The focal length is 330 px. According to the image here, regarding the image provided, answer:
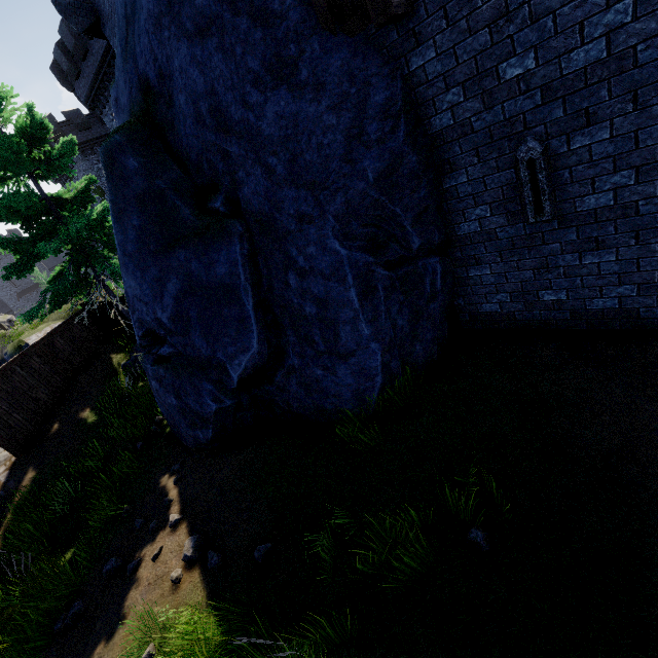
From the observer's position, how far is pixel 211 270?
5711 millimetres

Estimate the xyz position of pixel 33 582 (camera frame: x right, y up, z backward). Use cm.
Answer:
(-522, -447, -580)

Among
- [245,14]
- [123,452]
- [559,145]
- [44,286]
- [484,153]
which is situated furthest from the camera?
[44,286]

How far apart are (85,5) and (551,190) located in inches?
528

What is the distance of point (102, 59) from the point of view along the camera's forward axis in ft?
72.6

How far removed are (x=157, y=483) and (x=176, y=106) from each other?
24.3 ft

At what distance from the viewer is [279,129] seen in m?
4.79

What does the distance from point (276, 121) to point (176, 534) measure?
661 centimetres

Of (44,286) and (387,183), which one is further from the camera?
(44,286)

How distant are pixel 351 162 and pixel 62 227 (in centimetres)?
1061

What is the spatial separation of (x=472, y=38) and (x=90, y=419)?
39.3 feet

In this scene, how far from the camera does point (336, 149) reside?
4602mm

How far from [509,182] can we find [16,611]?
1021 centimetres

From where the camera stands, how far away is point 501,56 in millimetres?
3566

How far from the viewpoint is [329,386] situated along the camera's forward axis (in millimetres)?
5672

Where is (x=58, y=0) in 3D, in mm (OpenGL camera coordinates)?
(-7752, 9399, -9414)

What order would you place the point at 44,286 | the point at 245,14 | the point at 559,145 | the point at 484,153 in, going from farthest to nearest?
the point at 44,286
the point at 245,14
the point at 484,153
the point at 559,145

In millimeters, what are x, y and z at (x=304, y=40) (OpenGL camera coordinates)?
(-321, 3832, -4371)

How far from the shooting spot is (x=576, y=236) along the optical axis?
4262 millimetres

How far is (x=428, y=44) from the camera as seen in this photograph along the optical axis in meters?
3.85

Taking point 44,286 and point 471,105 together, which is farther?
point 44,286

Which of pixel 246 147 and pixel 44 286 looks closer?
pixel 246 147

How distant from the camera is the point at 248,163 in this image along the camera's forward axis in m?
5.19
